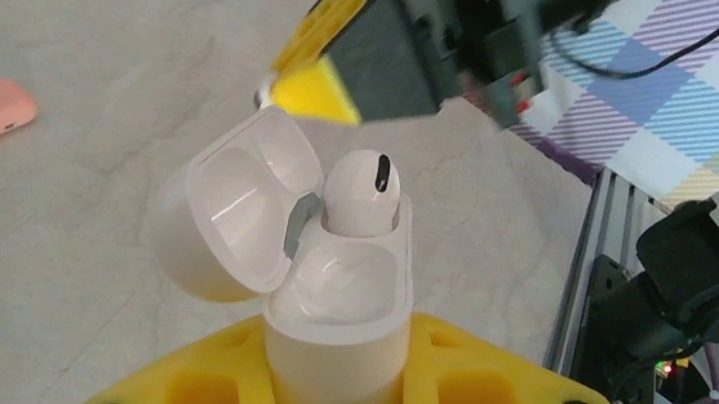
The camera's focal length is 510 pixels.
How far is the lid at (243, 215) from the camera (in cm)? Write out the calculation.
True span ≈ 2.1 cm
Edges: (199, 154), (285, 273)
Span in pixels = √((285 − 199)² + (273 − 154)²) = 147 px
Distance from the camera = focal length × true span / span in pixels = 510 × 2.1 / 147 = 7.3 cm
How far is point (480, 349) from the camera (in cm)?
7.3
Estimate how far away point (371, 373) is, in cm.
6.3
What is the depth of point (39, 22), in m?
0.48
